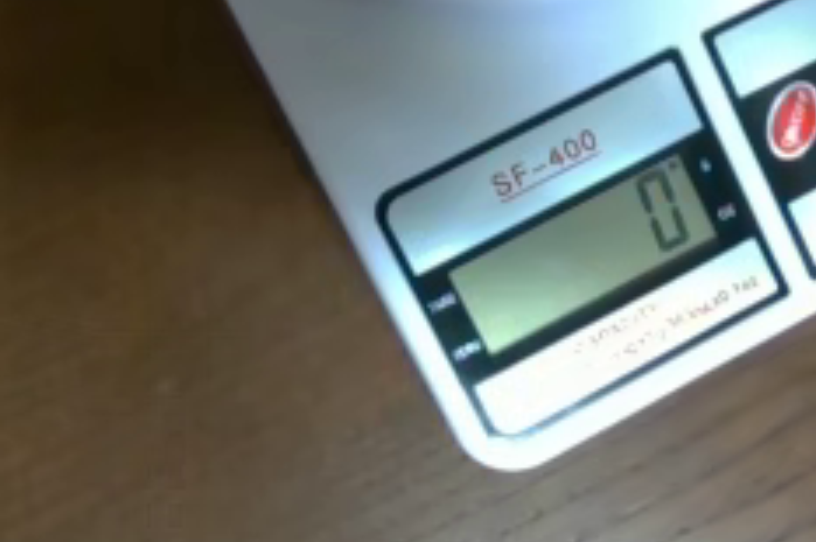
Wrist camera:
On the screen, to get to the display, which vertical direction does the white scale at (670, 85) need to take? down
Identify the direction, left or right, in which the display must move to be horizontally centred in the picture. left
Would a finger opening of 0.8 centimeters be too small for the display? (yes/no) Yes.
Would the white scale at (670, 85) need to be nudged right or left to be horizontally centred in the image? left
